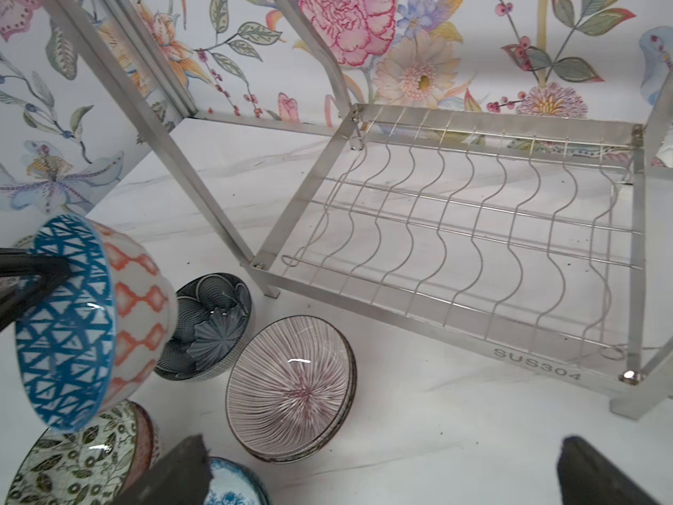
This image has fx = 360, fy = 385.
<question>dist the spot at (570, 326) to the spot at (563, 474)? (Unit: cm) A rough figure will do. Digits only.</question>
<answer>29</answer>
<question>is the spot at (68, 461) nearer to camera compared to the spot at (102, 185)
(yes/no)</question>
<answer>yes</answer>
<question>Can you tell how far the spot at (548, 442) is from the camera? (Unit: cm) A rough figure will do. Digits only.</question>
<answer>28</answer>
